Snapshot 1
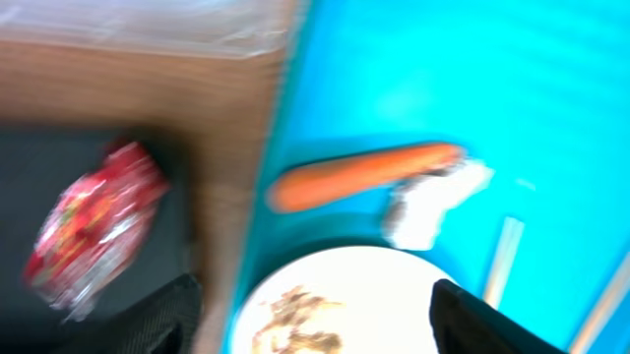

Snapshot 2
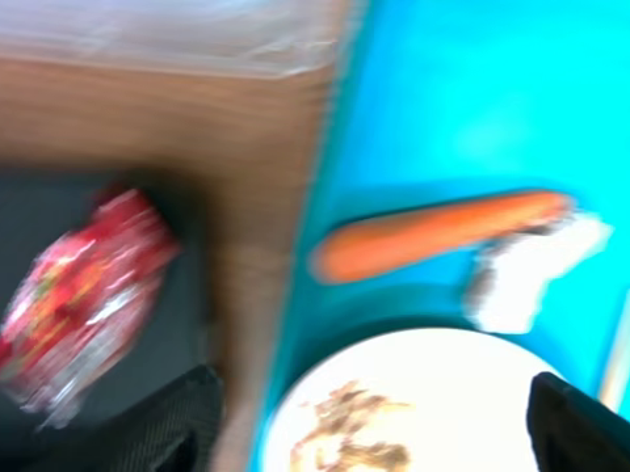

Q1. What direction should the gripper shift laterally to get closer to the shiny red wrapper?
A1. left

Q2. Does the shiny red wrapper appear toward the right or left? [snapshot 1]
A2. left

